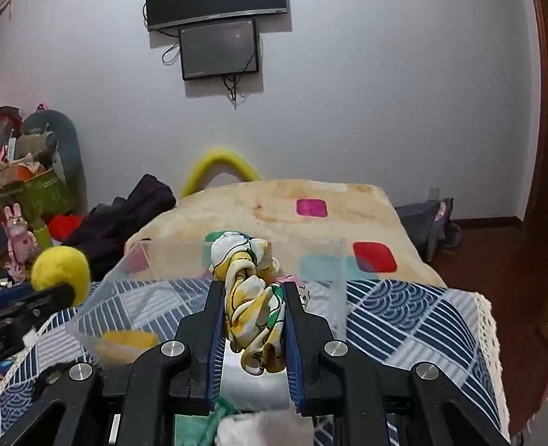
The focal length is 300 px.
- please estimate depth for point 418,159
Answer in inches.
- 62.8 in
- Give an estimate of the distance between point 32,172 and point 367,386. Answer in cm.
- 177.5 cm
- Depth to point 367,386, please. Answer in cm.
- 6.6 cm
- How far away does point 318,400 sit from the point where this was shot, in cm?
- 6.9 cm
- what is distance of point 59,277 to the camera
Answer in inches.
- 6.7 in
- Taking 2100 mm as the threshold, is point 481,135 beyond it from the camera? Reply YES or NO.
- NO
